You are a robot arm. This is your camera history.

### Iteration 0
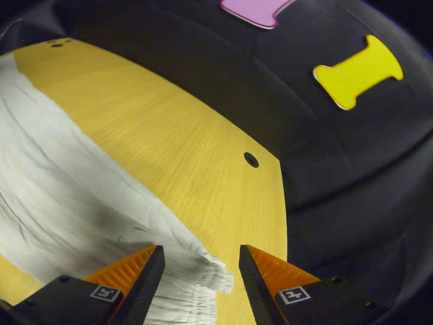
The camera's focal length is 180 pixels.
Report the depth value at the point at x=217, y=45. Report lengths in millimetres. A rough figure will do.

417


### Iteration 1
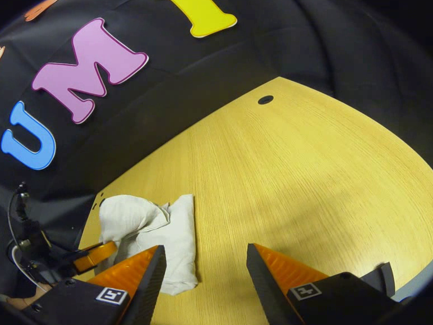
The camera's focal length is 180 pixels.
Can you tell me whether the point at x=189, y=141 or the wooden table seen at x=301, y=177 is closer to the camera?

wooden table seen at x=301, y=177

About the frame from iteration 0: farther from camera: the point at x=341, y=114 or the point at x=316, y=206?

point at x=316, y=206

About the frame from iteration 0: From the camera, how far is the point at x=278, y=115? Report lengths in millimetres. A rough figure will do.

548

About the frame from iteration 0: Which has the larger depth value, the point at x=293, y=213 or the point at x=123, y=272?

point at x=293, y=213

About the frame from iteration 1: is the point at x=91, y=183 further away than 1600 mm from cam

Nope

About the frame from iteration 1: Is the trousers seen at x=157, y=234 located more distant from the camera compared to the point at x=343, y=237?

Yep

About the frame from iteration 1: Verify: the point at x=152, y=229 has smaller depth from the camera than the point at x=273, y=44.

Yep

